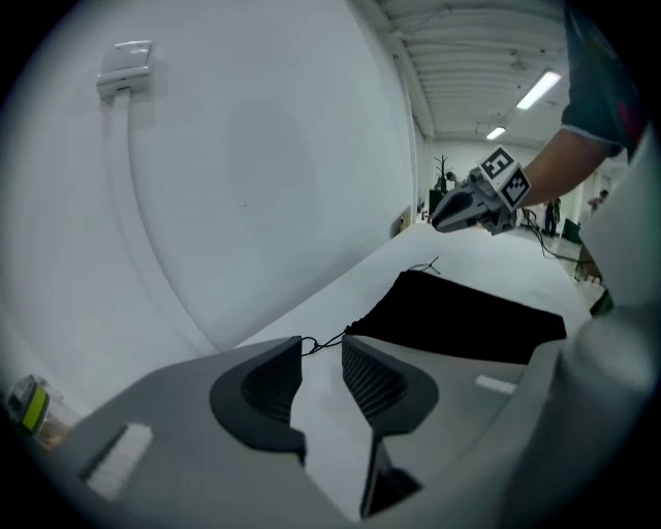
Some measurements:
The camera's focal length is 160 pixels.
- Identify whichever of the spot at pixel <357, 224> and the spot at pixel <322, 374> lies farther from the camera.
- The spot at pixel <357, 224>
- In terms of distance to the camera, which is greater: the spot at pixel <238, 290> or the spot at pixel <187, 268>?
- The spot at pixel <238, 290>
- How far is the spot at pixel <337, 214> away from the spot at pixel <462, 217>?
- 34.6 cm
- Say whether the spot at pixel <315, 314> sits closer to the lens than the spot at pixel <337, 214> does.
- Yep
- From where this photo was taken, how far away is the spot at pixel <462, 217>?
- 21.6 cm
- Could you work out the distance between the spot at pixel <187, 268> and the spot at pixel <315, 314>?
- 22.7 cm
- Next, the distance between the spot at pixel <322, 374> and the spot at pixel <357, 224>.
- 53.4 cm
